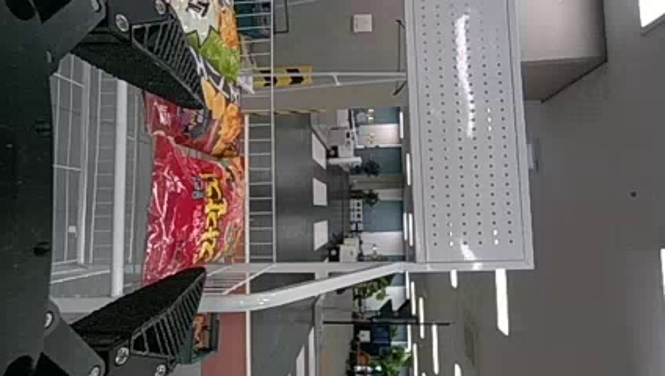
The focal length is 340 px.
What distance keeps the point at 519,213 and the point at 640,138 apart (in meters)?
1.891

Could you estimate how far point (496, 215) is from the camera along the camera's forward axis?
570mm

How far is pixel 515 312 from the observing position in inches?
140.39

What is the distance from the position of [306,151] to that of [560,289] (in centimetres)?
545.7

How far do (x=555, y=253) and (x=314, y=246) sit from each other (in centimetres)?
521.5

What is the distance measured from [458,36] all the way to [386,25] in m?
1.856

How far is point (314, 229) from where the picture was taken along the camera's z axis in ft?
24.453

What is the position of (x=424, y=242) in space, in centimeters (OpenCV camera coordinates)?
(14.7, 9.4, 57.7)

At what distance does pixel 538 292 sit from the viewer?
9.980 feet

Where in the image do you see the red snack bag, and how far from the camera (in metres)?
(193, 212), 0.389 metres

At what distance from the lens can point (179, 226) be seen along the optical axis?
37.3 centimetres

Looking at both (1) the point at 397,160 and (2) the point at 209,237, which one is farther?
(1) the point at 397,160

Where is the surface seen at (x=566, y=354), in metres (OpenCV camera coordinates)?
(1.773, 1.304, 2.608)

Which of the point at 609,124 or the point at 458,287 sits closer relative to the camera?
the point at 609,124

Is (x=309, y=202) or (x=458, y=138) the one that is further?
(x=309, y=202)

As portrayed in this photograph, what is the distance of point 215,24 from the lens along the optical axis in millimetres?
484

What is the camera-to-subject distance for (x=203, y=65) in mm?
467

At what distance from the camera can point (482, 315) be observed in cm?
465.2
